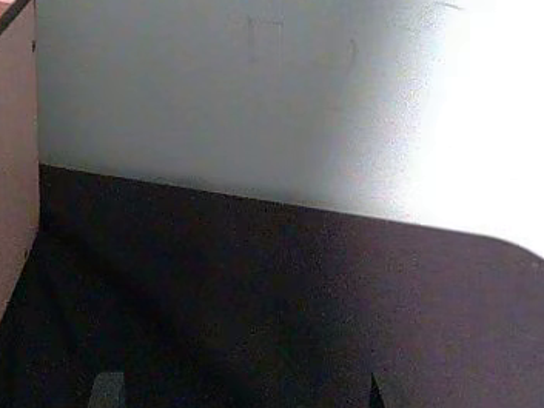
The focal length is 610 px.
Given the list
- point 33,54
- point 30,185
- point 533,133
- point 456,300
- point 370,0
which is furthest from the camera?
point 533,133

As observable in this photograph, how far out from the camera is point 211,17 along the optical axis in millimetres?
351

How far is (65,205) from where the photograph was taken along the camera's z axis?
0.360 meters

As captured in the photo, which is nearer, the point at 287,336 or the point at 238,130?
the point at 287,336

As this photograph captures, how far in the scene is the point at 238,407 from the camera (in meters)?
0.276

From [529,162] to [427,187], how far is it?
0.067m

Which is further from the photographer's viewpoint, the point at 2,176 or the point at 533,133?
the point at 533,133

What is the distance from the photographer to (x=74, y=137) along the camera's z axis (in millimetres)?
396

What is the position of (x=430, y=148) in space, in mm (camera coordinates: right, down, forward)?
(103, -36, 408)

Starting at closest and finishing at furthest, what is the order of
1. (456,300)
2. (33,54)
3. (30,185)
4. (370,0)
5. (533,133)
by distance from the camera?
(33,54)
(30,185)
(370,0)
(456,300)
(533,133)

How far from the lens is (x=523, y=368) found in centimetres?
34.0

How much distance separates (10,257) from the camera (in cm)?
28.6

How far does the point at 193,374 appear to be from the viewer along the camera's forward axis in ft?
0.932

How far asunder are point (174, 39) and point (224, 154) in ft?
0.281

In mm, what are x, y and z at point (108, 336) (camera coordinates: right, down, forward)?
(-79, 64, 289)

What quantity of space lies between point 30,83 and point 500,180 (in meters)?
0.308

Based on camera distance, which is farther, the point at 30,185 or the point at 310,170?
the point at 310,170

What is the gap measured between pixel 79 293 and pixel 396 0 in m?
0.238

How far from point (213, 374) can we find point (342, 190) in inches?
7.22

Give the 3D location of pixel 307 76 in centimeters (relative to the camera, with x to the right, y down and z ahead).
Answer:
(2.1, -7.8, 37.5)

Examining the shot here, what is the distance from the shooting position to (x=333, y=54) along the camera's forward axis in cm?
36.7

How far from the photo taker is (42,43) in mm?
357

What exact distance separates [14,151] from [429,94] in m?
0.247
